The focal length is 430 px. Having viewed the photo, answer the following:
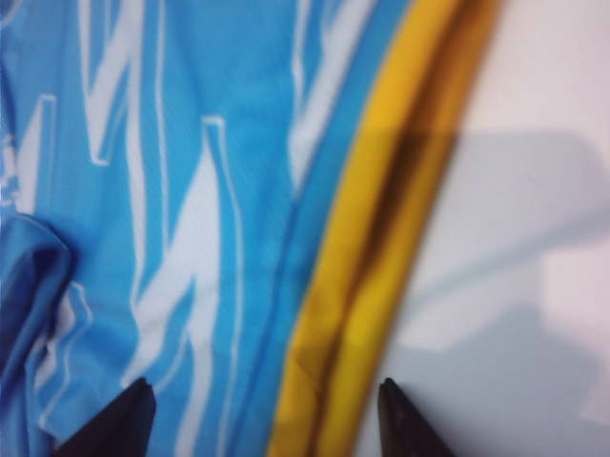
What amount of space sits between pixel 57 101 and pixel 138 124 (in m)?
0.064

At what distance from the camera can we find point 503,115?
0.102 metres

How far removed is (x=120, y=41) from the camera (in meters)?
0.185

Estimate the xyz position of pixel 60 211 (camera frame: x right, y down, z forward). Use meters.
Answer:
(-0.113, -0.007, 0.198)

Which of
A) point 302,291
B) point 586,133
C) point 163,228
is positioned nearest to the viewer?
point 586,133

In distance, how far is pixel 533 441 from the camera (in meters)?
0.094

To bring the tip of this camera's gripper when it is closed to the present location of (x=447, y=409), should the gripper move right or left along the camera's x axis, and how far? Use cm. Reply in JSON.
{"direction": "right", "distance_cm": 4.2}

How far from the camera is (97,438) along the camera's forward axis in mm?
78

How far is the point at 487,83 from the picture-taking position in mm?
105

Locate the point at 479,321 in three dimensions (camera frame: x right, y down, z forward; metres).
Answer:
(0.040, 0.022, 0.102)

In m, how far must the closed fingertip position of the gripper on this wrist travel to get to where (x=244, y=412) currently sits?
0.043

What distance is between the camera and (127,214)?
17.3 centimetres

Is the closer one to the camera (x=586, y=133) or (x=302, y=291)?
(x=586, y=133)

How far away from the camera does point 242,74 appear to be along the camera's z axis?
14.6cm

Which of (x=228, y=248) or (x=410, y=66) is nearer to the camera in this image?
(x=410, y=66)

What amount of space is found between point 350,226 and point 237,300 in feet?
0.161

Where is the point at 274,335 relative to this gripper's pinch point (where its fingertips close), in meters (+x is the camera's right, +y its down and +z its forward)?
(-0.002, -0.005, 0.033)

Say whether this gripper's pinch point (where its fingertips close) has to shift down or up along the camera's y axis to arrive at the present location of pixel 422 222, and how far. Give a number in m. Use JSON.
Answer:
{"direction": "up", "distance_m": 0.038}

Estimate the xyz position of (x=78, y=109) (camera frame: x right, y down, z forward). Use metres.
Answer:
(-0.105, -0.053, 0.197)

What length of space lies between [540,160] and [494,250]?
2.3 cm

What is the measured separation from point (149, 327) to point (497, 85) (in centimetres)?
13.9

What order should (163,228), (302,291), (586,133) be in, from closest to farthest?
(586,133)
(302,291)
(163,228)

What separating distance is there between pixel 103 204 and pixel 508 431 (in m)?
0.165

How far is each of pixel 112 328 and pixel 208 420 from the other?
5.8 cm

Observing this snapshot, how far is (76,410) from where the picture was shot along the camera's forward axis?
0.546 ft

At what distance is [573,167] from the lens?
9.4cm

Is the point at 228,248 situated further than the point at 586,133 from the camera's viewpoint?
Yes
